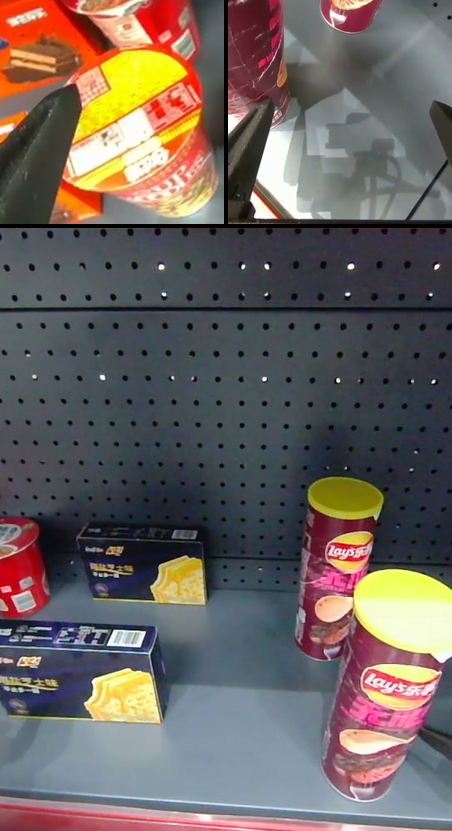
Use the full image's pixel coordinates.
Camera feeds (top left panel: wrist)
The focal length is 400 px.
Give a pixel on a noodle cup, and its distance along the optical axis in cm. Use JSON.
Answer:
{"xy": [149, 130], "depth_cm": 21.8}

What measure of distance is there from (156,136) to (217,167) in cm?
11.2

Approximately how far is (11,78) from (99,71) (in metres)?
0.197

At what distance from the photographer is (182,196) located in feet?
0.840

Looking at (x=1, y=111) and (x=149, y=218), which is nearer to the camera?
(x=149, y=218)

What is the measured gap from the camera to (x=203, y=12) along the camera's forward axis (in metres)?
0.398

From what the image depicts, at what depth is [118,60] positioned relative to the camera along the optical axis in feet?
0.834

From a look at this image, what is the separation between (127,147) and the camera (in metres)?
0.219

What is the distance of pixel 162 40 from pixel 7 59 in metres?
0.157

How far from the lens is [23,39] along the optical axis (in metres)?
0.385

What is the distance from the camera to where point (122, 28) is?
30.6 centimetres

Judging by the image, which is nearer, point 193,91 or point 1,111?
point 193,91

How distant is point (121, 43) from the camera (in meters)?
0.326

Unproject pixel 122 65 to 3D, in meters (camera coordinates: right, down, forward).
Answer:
(0.007, -0.028, 0.251)

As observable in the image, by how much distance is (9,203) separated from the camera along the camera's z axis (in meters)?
0.085

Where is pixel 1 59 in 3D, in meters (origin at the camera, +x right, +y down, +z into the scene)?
(-0.099, -0.049, 0.407)

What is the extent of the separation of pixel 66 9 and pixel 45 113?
27.0 cm
